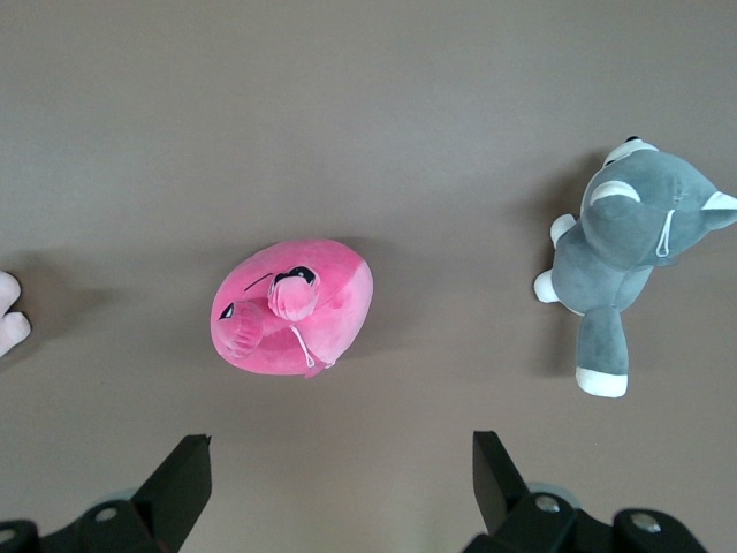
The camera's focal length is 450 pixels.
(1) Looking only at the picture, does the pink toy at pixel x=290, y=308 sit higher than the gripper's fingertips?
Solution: yes
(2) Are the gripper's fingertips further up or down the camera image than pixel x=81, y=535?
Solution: up
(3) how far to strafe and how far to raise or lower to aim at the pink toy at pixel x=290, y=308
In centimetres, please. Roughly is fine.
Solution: 6 centimeters to the left, 1 centimeter up
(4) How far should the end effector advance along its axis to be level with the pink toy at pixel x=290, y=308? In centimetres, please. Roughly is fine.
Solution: 22 centimeters
